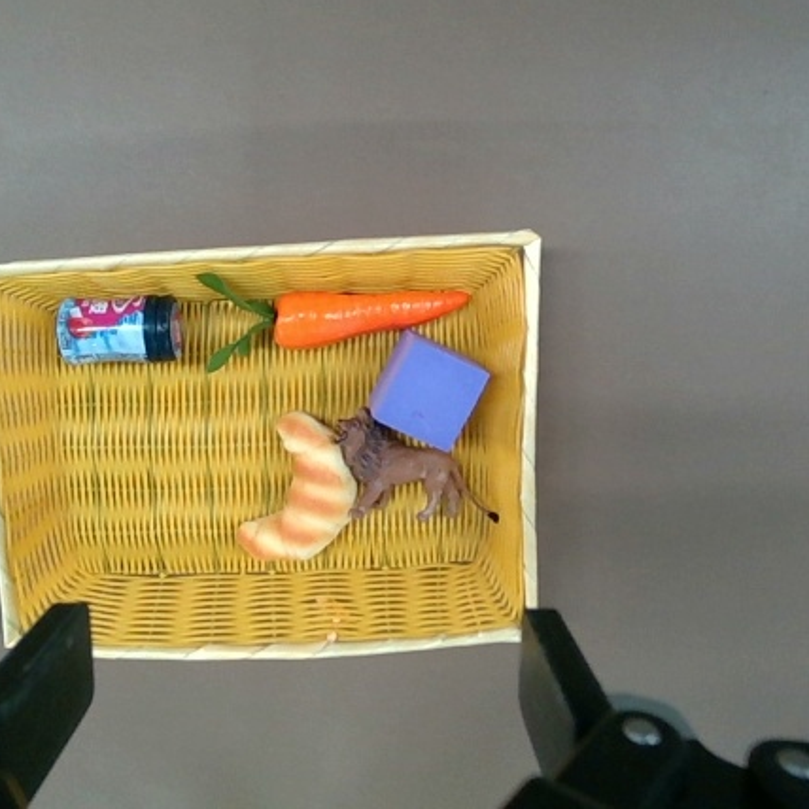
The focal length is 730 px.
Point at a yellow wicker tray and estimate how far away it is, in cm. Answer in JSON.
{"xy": [123, 469], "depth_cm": 56.9}
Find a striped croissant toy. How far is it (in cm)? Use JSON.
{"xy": [322, 496], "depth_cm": 53.9}
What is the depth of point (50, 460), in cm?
56.0
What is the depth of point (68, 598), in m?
0.57
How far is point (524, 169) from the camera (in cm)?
53.9
